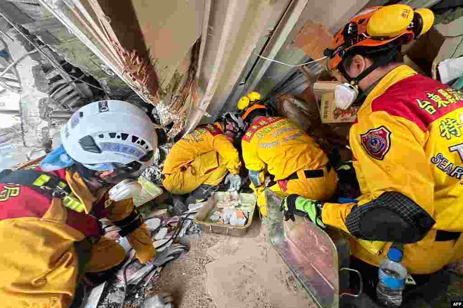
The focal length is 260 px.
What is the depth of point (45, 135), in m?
1.724
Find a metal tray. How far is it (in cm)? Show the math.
Pixel: (224, 228)
Edge pixels: (194, 221), (255, 210)
Size in pixels = √((255 - 194)² + (221 - 210)²) = 62 px
Real size ≈ 34.0 cm
Depth = focal length × real size / size in pixels = 260 × 34.0 / 62 = 142.6 cm
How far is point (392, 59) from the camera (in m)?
0.709
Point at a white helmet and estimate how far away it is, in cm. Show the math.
Pixel: (110, 135)
Edge pixels: (61, 130), (156, 139)
Size in pixels = √((156 - 61)² + (139 - 130)²) = 95 px
Real size ≈ 27.0 cm
Depth = focal length × real size / size in pixels = 260 × 27.0 / 95 = 73.9 cm
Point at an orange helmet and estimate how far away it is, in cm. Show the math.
Pixel: (379, 30)
Edge pixels: (324, 50), (432, 12)
Size in pixels = √((432 - 324)² + (50 - 12)²) = 114 px
Real size ≈ 30.4 cm
Depth = focal length × real size / size in pixels = 260 × 30.4 / 114 = 69.3 cm
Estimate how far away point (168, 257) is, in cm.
119.8
